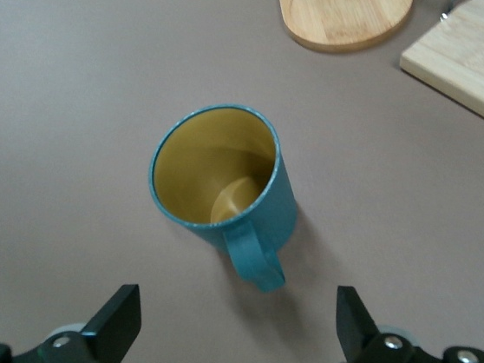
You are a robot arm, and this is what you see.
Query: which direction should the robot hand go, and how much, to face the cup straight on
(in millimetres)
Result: Slide 23 mm left and 50 mm up.
